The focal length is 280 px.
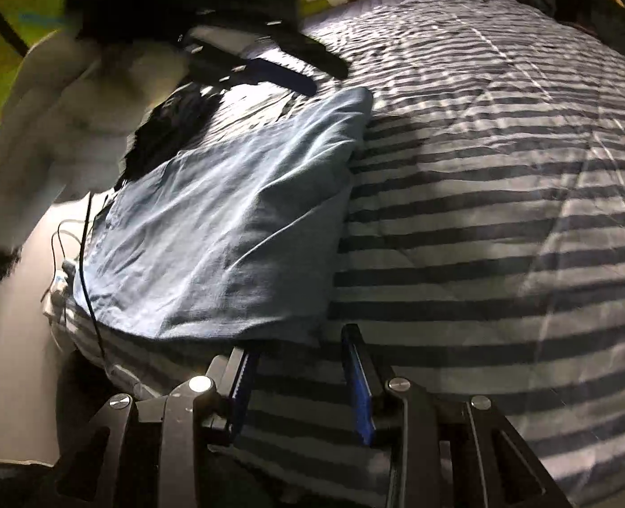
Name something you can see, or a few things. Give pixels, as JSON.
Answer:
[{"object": "blue cloth", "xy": [226, 236]}]

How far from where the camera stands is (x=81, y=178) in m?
0.12

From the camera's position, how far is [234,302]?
12.9cm

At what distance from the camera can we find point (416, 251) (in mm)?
142

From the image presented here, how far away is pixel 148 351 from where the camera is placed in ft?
0.66

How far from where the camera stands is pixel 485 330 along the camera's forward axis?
104mm

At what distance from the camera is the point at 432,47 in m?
0.26

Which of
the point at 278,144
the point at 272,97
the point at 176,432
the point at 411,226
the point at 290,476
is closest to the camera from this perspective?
the point at 176,432

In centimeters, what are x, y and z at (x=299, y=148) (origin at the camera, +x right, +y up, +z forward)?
(-1.0, 8.0, 20.0)

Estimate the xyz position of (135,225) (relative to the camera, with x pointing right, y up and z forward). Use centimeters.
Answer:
(-23.2, 3.7, 31.2)

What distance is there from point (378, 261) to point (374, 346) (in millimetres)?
47

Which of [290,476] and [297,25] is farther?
[297,25]

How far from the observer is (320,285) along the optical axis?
0.14m

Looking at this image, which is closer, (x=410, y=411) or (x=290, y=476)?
(x=410, y=411)

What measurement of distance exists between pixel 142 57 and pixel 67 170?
87 mm

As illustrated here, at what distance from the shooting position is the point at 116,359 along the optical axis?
21.9cm

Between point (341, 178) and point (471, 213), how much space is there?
8.2 centimetres

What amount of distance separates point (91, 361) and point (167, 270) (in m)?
0.20
